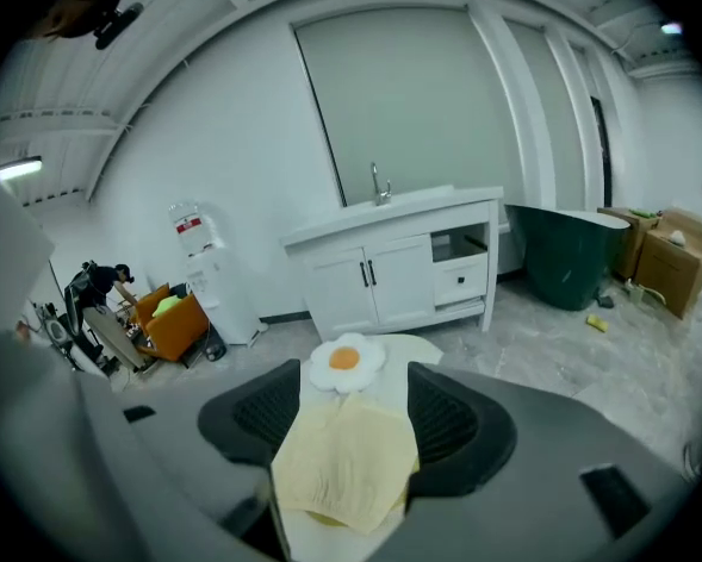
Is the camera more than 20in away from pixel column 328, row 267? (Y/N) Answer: Y.
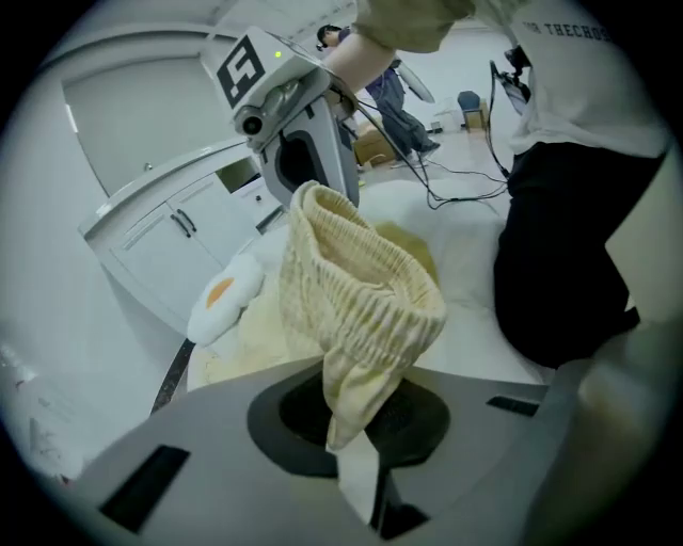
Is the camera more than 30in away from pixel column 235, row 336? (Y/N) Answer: N.
